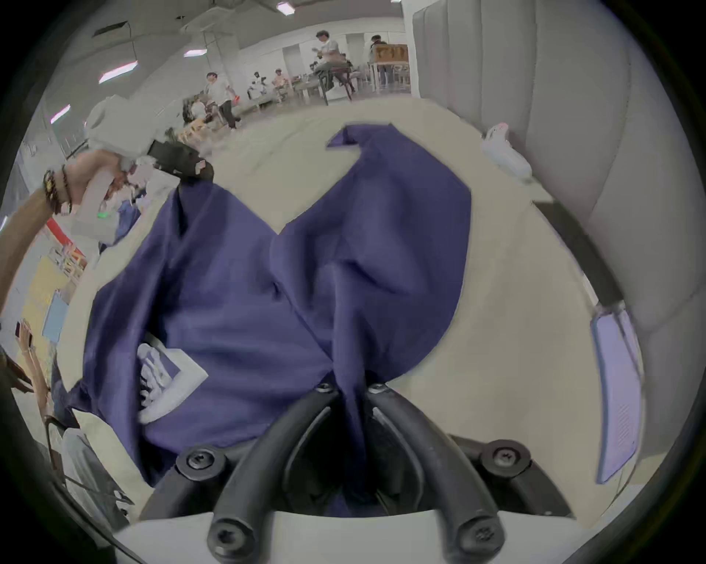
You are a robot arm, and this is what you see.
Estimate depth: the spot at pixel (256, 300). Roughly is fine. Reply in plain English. In this image, the depth of the spot at pixel (256, 300) is roughly 6 inches.
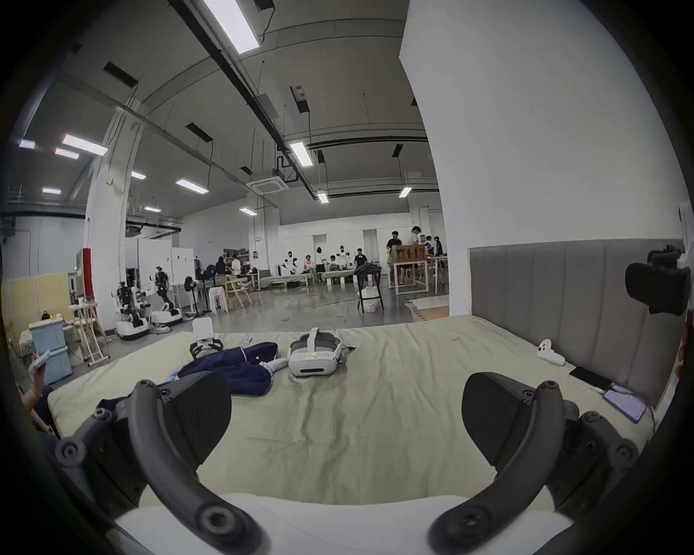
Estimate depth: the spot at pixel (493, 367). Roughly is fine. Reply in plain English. In this image, the depth of the spot at pixel (493, 367) is roughly 20 inches.
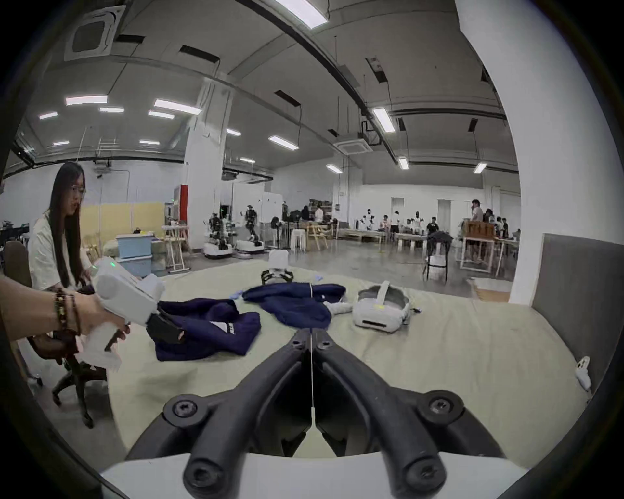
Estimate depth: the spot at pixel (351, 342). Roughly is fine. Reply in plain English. In this image, the depth of the spot at pixel (351, 342) is roughly 19 inches.
